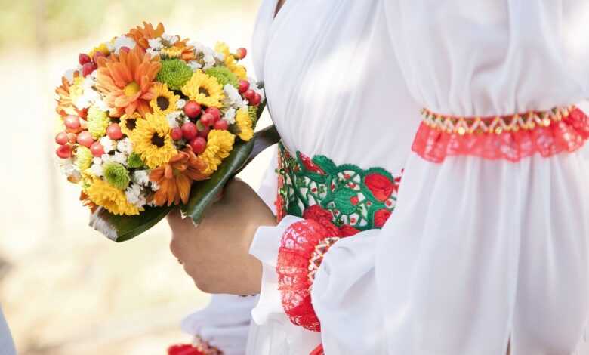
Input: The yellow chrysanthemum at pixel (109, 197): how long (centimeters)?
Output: That's around 6.2cm.
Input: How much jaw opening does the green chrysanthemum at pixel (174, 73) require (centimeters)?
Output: I'd put it at 3.5cm.
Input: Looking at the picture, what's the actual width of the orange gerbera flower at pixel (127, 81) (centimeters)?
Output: 6.9cm wide.
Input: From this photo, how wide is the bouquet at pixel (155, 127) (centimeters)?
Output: Close to 21.6cm.
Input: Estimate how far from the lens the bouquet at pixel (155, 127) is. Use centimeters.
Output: Depth: 99.8cm.
